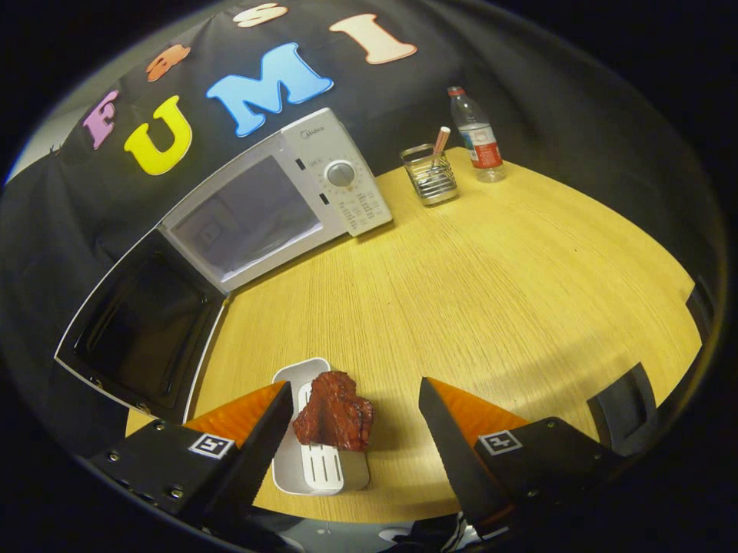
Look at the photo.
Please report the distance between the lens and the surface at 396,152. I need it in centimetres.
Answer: 61.0 centimetres
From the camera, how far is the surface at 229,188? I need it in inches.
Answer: 12.8 inches
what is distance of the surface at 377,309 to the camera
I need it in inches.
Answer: 11.1 inches
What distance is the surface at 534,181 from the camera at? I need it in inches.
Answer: 12.8 inches
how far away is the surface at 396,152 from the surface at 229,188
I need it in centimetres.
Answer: 46.9 centimetres
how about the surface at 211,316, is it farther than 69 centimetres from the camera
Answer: No
